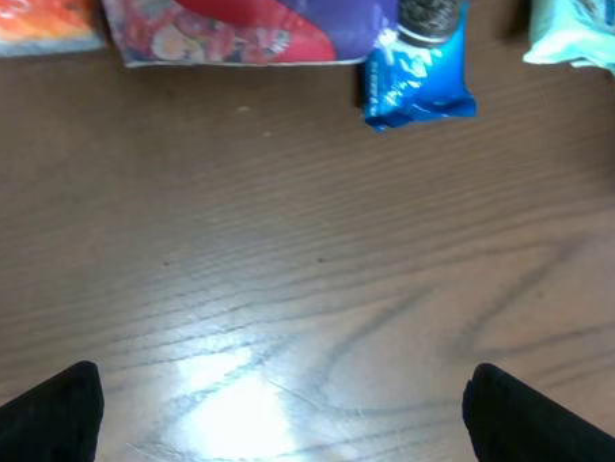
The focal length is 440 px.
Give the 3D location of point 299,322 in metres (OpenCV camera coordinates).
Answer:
(-0.005, 0.053, 0.254)

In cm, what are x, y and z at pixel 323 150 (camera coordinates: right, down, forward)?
(0.8, -4.4, 24.4)

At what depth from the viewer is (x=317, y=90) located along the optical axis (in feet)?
0.784

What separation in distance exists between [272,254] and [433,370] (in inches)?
4.97

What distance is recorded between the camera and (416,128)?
0.834ft

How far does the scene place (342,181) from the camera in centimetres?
24.9

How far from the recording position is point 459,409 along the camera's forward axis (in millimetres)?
286

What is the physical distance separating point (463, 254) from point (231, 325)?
144 millimetres

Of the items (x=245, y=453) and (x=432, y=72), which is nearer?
(x=432, y=72)

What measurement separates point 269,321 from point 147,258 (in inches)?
2.99

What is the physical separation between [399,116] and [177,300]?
15.5 cm

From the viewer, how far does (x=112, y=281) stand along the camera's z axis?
22.8cm

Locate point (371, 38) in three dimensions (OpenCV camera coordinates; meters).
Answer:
(0.027, -0.083, 0.191)

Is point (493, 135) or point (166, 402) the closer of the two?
point (166, 402)

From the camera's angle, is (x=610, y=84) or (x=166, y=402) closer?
(x=166, y=402)

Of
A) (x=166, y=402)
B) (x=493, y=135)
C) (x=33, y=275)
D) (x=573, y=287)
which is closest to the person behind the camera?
(x=33, y=275)

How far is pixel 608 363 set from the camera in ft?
1.004

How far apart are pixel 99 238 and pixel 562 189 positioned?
27.3 cm

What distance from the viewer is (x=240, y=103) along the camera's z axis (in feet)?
0.757

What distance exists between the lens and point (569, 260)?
0.288 metres

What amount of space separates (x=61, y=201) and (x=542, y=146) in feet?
0.902

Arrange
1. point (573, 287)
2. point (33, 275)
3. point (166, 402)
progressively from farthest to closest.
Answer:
point (573, 287) → point (166, 402) → point (33, 275)

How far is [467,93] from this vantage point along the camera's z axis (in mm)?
238
